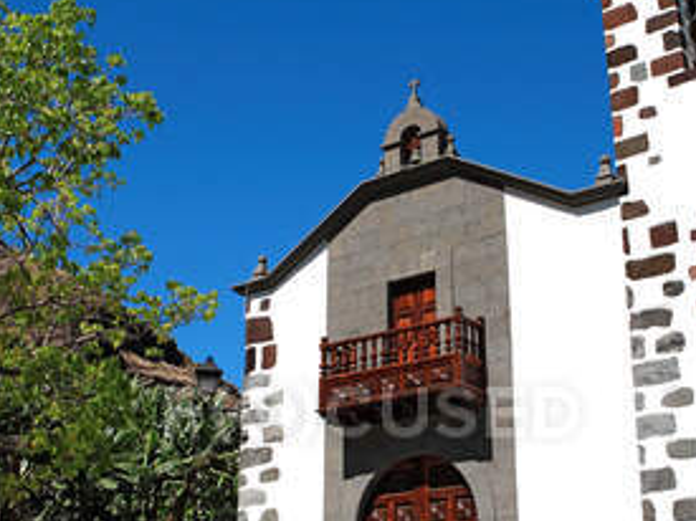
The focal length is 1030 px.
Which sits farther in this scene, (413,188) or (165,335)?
(413,188)

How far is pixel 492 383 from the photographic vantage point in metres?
11.9

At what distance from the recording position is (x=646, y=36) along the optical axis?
11946 mm

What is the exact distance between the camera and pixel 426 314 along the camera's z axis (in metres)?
12.8

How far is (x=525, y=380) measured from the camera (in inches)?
458

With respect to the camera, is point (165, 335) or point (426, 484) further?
point (426, 484)

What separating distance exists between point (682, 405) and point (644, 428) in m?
0.46

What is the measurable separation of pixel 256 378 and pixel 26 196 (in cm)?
512

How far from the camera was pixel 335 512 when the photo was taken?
12347 mm

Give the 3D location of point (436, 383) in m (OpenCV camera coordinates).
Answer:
(0.99, 1.37, 11.52)

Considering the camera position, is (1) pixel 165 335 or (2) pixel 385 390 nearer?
(1) pixel 165 335

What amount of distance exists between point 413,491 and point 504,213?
3.48m

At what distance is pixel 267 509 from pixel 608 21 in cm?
731

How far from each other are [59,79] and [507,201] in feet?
18.2

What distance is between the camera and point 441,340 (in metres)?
12.1

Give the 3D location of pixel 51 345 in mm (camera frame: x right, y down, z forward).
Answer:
(-2610, 751, 9193)

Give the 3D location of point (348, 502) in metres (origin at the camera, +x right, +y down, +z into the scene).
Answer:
(0.01, 2.88, 12.30)

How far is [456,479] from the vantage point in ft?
39.1

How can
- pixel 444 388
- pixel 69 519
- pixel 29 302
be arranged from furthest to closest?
pixel 69 519 → pixel 444 388 → pixel 29 302

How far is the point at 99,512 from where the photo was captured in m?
21.3

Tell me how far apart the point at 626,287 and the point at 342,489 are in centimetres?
412

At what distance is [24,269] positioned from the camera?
9.27 metres

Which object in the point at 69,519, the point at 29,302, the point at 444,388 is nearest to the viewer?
the point at 29,302
